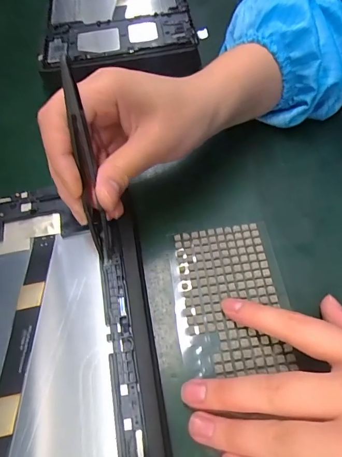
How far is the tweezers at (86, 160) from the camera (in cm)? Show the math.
Opposite edges: (63, 57), (105, 262)
Actual span across the line of sight ≈ 11.5 cm
Span in pixels = √((105 - 63)² + (262 - 57)²) = 209 px
Focal length ≈ 350 px
Depth = focal length × actual span / span in pixels = 350 × 11.5 / 209 = 19.3 cm
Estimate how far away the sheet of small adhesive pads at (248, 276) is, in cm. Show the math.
Opposite edges: (220, 227), (241, 375)
Actual span across the line of sight ≈ 9.5 cm
Span in pixels = √((241 - 220)² + (375 - 227)²) = 149 px
Depth = focal length × actual span / span in pixels = 350 × 9.5 / 149 = 22.3 cm
